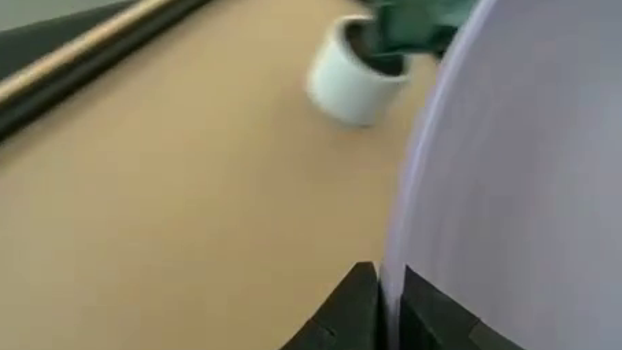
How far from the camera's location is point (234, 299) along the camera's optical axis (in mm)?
369

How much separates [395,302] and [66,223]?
34.3cm

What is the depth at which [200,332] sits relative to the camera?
0.342m

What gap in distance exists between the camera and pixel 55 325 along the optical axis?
12.21 inches

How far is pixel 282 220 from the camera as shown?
0.438 meters

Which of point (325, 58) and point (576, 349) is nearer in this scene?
point (576, 349)

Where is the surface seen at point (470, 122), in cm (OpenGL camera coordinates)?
(4.2, 1.4, -11.4)

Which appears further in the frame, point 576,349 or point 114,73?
point 114,73

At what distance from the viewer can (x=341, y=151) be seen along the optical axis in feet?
1.745

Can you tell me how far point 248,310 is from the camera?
1.206ft

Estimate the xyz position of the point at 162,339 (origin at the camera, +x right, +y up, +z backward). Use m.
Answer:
(-0.110, -0.122, -0.329)

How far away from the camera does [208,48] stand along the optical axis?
0.552 metres

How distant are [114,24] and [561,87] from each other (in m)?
0.477

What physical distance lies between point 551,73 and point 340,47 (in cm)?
36.6

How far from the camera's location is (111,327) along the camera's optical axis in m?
0.322

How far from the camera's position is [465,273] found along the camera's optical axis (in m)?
0.120

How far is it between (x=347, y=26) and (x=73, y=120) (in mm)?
283

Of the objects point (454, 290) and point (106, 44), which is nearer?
point (454, 290)

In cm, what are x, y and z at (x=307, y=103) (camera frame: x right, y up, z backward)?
(-0.3, 8.8, -56.0)

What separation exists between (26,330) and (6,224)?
8.5cm

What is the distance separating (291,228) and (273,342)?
0.115m
